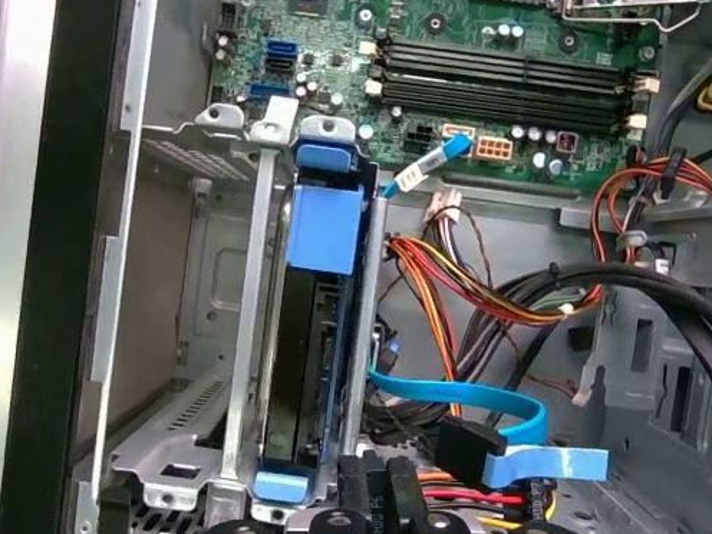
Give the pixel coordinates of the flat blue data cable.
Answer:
(452, 392)

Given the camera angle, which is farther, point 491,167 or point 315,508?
point 491,167

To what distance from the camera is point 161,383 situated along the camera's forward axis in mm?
294

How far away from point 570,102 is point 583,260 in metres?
0.09

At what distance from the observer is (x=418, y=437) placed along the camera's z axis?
0.905ft

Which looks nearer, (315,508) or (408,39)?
(315,508)

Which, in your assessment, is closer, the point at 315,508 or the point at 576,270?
the point at 315,508

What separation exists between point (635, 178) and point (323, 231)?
222mm

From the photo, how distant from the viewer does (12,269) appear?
33.7 cm

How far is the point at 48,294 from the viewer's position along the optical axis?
16.3 centimetres

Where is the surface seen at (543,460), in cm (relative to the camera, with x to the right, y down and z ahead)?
(4.6, 4.7, 14.0)

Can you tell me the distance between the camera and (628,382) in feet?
0.93

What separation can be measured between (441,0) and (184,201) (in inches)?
7.20

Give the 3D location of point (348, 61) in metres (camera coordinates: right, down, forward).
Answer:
(-0.005, -0.116, 0.319)

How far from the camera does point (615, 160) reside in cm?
32.3

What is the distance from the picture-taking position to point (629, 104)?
305mm

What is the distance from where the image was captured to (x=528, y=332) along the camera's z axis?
0.34 m

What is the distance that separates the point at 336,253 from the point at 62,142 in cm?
8.8
